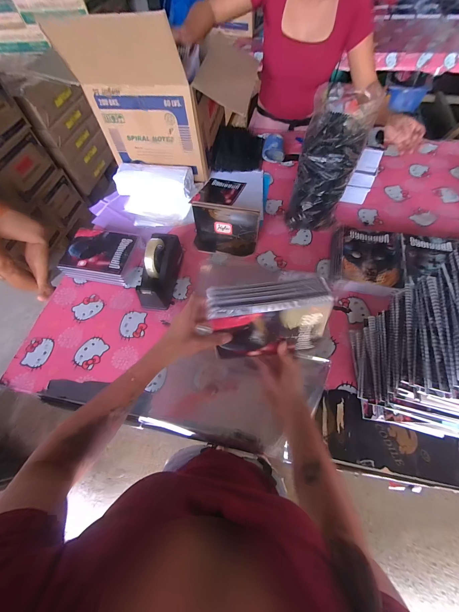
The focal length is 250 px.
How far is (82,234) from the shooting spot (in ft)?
2.621

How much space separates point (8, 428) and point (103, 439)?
158.5 cm

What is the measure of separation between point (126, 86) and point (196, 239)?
1.607 feet

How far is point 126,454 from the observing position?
4.375 feet

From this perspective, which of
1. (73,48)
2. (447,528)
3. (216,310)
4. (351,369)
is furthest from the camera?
(447,528)

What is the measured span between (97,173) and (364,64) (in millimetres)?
2330

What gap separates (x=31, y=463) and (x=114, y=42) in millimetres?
957

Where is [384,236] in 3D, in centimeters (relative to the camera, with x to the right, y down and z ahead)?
(45.4, -20.2, 72.7)

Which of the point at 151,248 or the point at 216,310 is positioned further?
the point at 151,248

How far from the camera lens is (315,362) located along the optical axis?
1.984 feet

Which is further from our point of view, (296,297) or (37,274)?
(37,274)

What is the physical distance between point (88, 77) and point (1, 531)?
1042mm

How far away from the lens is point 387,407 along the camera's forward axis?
18.75 inches

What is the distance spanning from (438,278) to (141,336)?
0.650m

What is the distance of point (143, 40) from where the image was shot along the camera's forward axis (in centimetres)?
61.7

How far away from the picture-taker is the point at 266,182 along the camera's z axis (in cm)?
94.9

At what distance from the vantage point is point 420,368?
0.389 meters

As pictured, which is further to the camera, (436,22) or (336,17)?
(436,22)

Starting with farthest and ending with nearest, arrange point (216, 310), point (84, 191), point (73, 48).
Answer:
point (84, 191) > point (73, 48) > point (216, 310)

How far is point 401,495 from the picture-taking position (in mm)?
1215

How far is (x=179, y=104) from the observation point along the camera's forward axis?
2.439 feet

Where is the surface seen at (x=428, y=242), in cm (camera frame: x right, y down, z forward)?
(56.8, -18.1, 70.9)

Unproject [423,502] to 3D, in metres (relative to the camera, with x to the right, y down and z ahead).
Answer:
(0.942, 0.957, 1.208)
